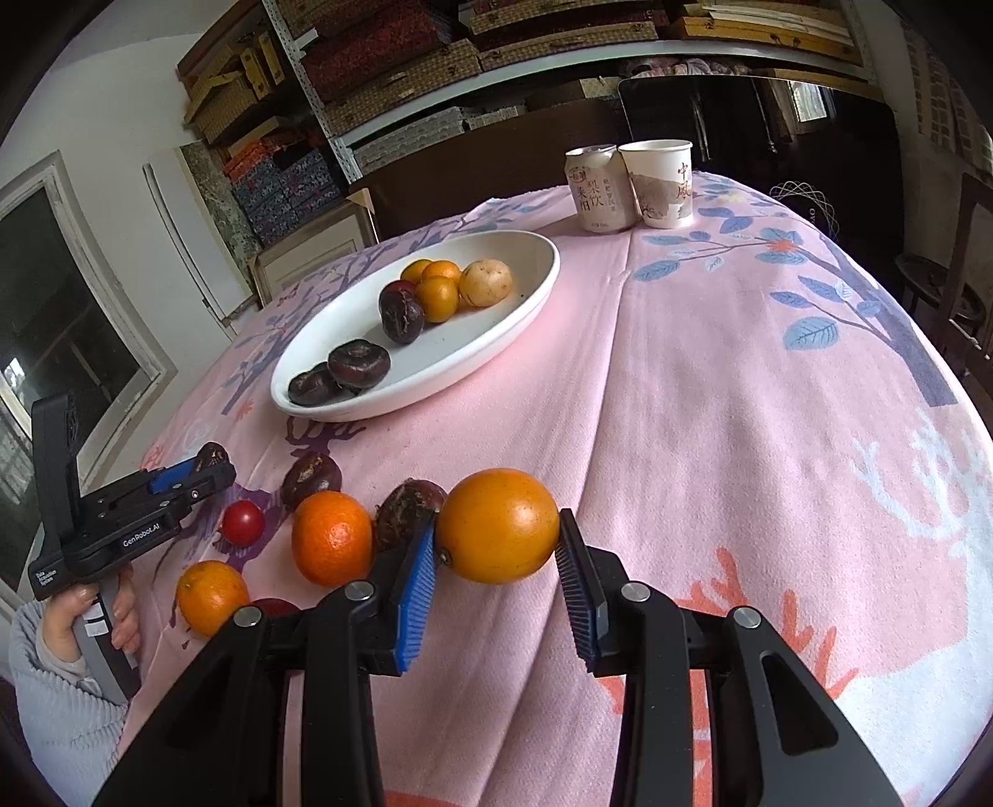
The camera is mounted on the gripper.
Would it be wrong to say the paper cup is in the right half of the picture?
no
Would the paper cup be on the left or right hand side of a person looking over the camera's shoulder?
right
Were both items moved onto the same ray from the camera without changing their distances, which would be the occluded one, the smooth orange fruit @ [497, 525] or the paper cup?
the paper cup
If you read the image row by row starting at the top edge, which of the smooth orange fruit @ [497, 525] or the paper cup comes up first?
the paper cup
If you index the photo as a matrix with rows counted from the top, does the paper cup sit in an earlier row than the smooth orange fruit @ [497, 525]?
yes
